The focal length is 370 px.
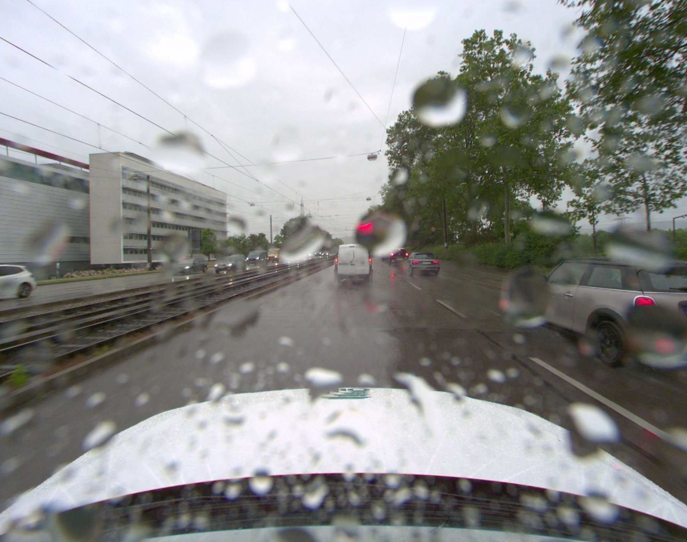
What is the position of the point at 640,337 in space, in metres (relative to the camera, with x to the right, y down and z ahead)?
(3.42, 0.74, 4.44)

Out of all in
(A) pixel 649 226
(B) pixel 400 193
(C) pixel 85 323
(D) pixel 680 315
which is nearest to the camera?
(D) pixel 680 315

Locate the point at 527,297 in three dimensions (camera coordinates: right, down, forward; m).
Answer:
(3.45, 0.47, 7.16)

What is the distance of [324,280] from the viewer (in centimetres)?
1584

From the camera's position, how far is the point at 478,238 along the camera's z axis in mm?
35341

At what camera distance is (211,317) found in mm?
8368

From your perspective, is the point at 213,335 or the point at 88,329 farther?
the point at 88,329

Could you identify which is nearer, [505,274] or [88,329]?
[88,329]

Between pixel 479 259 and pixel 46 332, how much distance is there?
90.5 feet

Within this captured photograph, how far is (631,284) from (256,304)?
832cm

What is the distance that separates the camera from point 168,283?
67.0 ft

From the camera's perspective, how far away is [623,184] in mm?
15205

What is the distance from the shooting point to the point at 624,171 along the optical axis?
47.7 ft

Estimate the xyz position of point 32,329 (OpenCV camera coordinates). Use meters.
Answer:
(-7.67, 1.41, 9.07)

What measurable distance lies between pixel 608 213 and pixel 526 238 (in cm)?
659

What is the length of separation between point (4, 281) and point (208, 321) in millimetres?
14428

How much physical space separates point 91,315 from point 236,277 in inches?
623

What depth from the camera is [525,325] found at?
7.59 meters

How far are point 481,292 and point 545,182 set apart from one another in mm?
18401

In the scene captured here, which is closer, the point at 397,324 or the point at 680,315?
the point at 680,315

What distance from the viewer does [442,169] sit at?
27.0 m

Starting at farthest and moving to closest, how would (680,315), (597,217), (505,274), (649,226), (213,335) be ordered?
(505,274) > (597,217) > (649,226) > (213,335) > (680,315)

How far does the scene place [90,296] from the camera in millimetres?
14640
